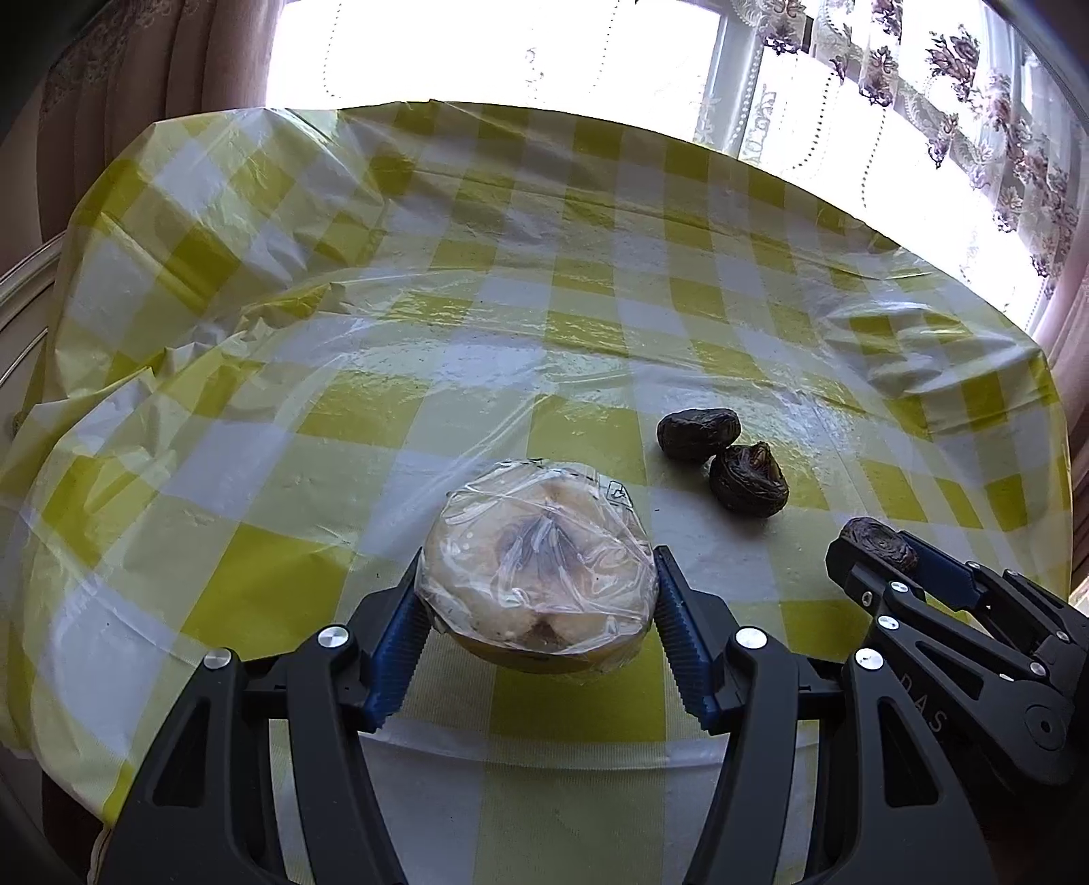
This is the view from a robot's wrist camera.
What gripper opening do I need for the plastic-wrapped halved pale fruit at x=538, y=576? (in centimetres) 6.1
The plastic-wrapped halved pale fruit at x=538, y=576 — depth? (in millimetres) 98
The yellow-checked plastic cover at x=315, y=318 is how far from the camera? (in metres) 0.256
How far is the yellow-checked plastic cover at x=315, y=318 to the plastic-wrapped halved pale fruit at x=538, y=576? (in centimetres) 26.0
